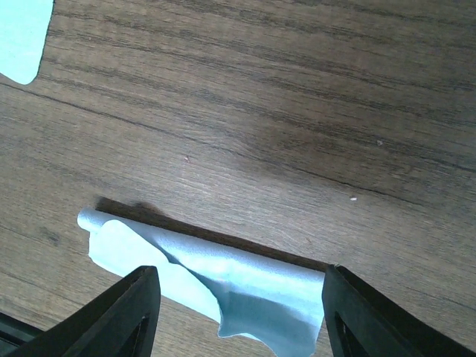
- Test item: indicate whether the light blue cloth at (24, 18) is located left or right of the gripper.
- Left
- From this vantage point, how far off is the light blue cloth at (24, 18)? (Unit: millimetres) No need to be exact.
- 150 mm
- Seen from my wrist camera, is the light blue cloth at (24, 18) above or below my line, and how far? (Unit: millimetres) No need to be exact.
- 84 mm up
